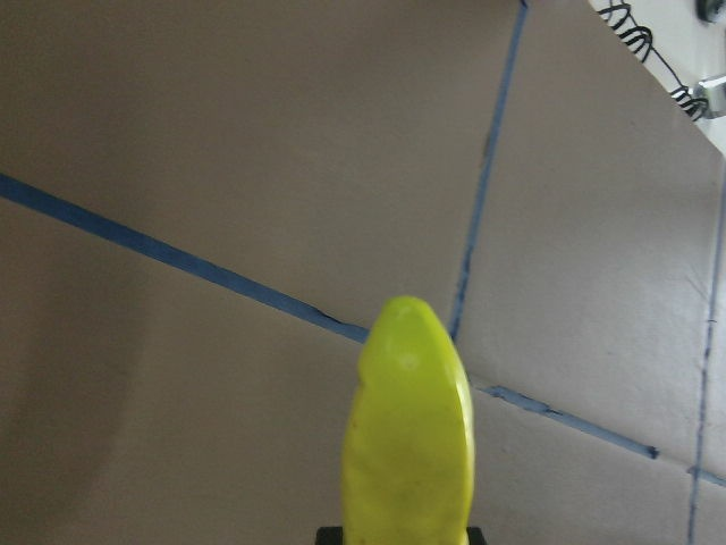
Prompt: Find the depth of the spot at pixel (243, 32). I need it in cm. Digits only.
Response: 31.5

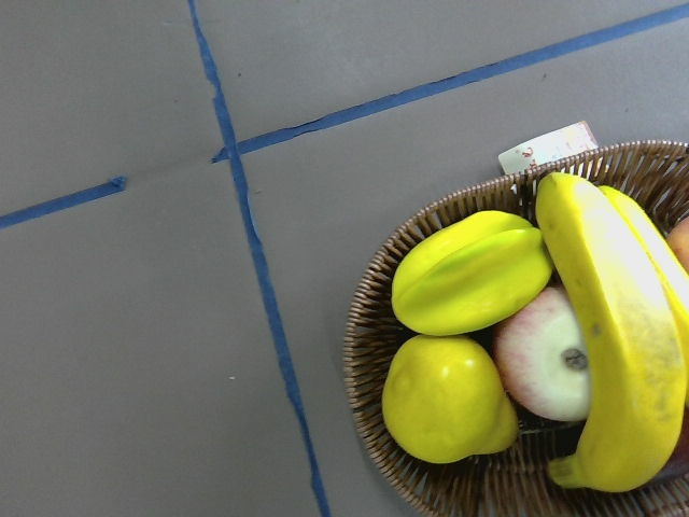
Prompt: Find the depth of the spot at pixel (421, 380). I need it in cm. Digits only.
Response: 29.2

